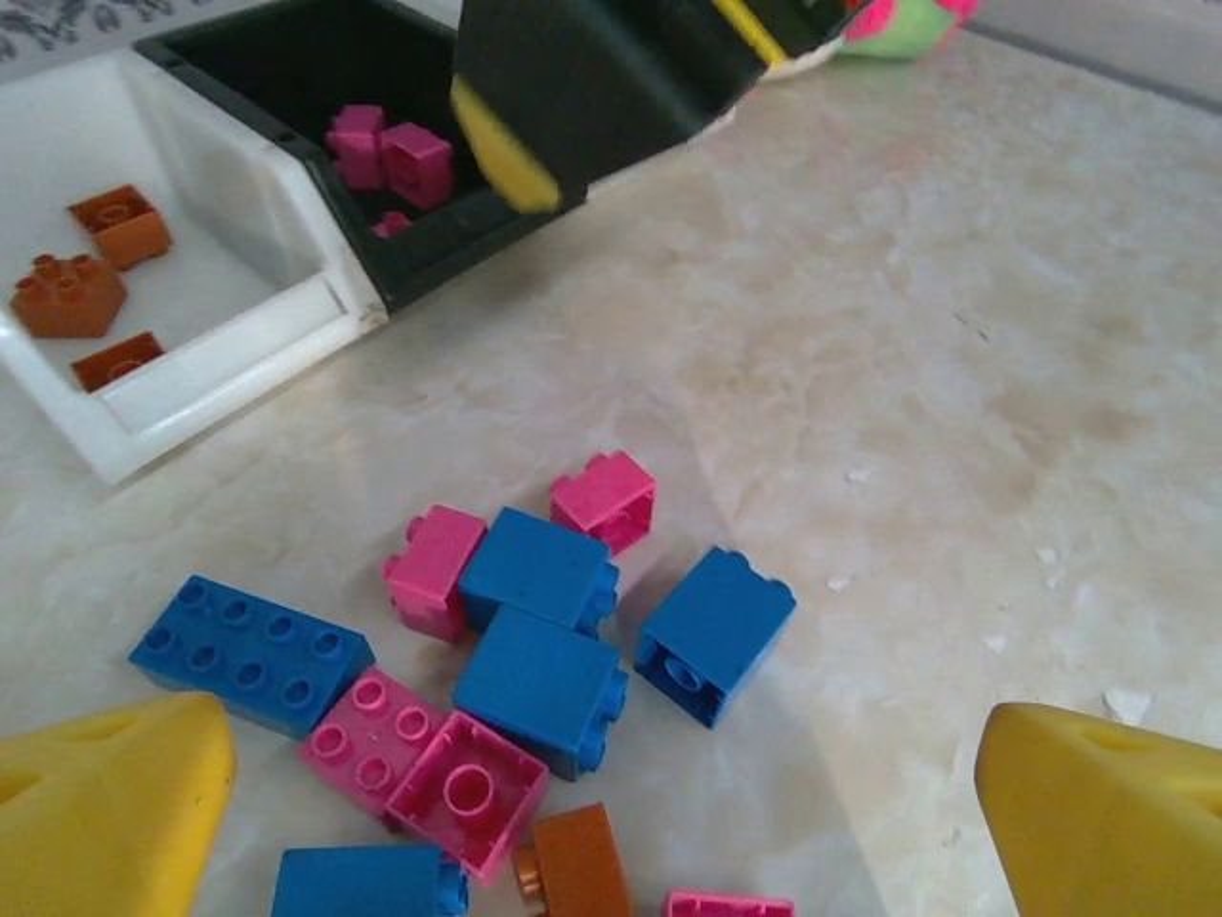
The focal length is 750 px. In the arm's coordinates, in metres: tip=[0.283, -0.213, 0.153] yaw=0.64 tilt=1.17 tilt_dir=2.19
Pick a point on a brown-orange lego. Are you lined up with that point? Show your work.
Brown-orange lego: pixel (569, 870)
Going straight down, the gripper lands at: (583, 909)
Error right in the image ~ -0.003 m
Error up in the image ~ 0.008 m
Image right, in the arm's axes = (cos(yaw), sin(yaw)) = (cos(0.64), sin(0.64)) = (0.802, 0.597)
Image up, in the arm's axes = (-sin(yaw), cos(yaw)) = (-0.597, 0.802)
Move = error right * image right + error up * image up = -0.003 * (0.802, 0.597) + 0.008 * (-0.597, 0.802) = (-0.007, 0.005) m
New position = tip + move = (0.283, -0.213) + (-0.007, 0.005) = (0.276, -0.208) m
Distance to move = sqrt((-0.007)**2 + 0.005**2) = 0.009 m
Lined up (within 0.02 m)? 0.009 < 0.02, so yes
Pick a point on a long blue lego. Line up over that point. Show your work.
Long blue lego: pixel (396, 879)
Going straight down, the gripper lands at: (583, 909)
Error right in the image ~ -0.044 m
Error up in the image ~ 0.006 m
Image right, in the arm's axes = (cos(yaw), sin(yaw)) = (cos(0.64), sin(0.64)) = (0.802, 0.597)
Image up, in the arm's axes = (-sin(yaw), cos(yaw)) = (-0.597, 0.802)
Move = error right * image right + error up * image up = -0.044 * (0.802, 0.597) + 0.006 * (-0.597, 0.802) = (-0.039, -0.021) m
New position = tip + move = (0.283, -0.213) + (-0.039, -0.021) = (0.244, -0.234) m
Distance to move = sqrt((-0.039)**2 + (-0.021)**2) = 0.044 m
Lined up before the move (within 0.02 m)? 0.044 >= 0.02, so no
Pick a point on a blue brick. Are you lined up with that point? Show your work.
Blue brick: pixel (548, 686)
Going straight down, the gripper lands at: (583, 909)
Error right in the image ~ -0.010 m
Error up in the image ~ 0.055 m
Image right, in the arm's axes = (cos(yaw), sin(yaw)) = (cos(0.64), sin(0.64)) = (0.802, 0.597)
Image up, in the arm's axes = (-sin(yaw), cos(yaw)) = (-0.597, 0.802)
Move = error right * image right + error up * image up = -0.010 * (0.802, 0.597) + 0.055 * (-0.597, 0.802) = (-0.041, 0.038) m
New position = tip + move = (0.283, -0.213) + (-0.041, 0.038) = (0.242, -0.175) m
Distance to move = sqrt((-0.041)**2 + 0.038**2) = 0.056 m
Lined up (within 0.02 m)? 0.056 >= 0.02, so no
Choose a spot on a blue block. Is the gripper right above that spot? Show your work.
Blue block: pixel (277, 663)
Going straight down, the gripper lands at: (583, 909)
Error right in the image ~ -0.092 m
Error up in the image ~ 0.065 m
Image right, in the arm's axes = (cos(yaw), sin(yaw)) = (cos(0.64), sin(0.64)) = (0.802, 0.597)
Image up, in the arm's axes = (-sin(yaw), cos(yaw)) = (-0.597, 0.802)
Move = error right * image right + error up * image up = -0.092 * (0.802, 0.597) + 0.065 * (-0.597, 0.802) = (-0.113, -0.003) m
New position = tip + move = (0.283, -0.213) + (-0.113, -0.003) = (0.170, -0.216) m
Distance to move = sqrt((-0.113)**2 + (-0.003)**2) = 0.113 m
Lined up (within 0.02 m)? 0.113 >= 0.02, so no
